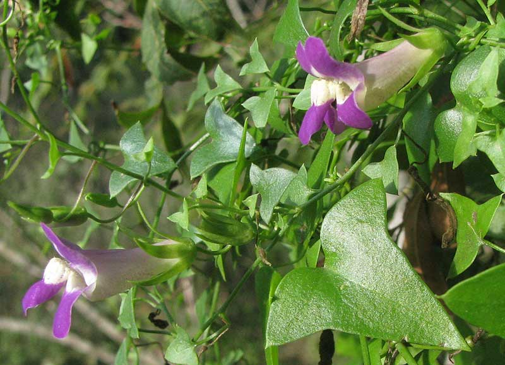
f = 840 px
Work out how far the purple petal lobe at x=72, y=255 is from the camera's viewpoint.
138 millimetres
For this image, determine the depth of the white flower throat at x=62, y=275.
145 millimetres
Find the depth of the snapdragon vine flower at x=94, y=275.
142 millimetres
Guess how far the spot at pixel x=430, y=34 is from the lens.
134 millimetres
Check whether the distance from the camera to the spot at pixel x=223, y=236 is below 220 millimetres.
Yes
